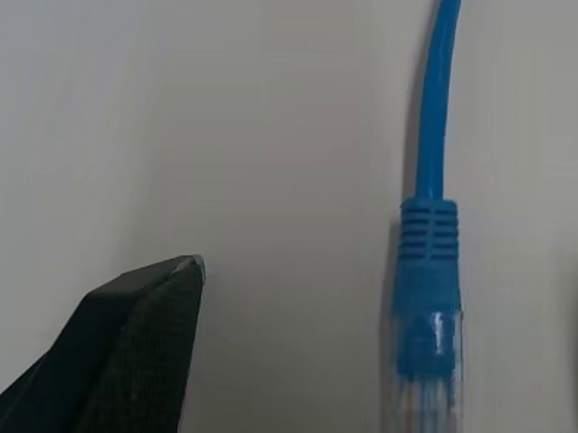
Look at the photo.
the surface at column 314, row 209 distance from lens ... 108 mm
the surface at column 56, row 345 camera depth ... 70 mm
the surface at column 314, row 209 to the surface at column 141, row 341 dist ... 43 mm
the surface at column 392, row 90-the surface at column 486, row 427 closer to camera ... The surface at column 486, row 427
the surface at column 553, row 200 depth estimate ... 102 mm
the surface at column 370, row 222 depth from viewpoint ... 105 mm
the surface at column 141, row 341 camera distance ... 76 mm
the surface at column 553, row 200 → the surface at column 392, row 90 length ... 38 mm
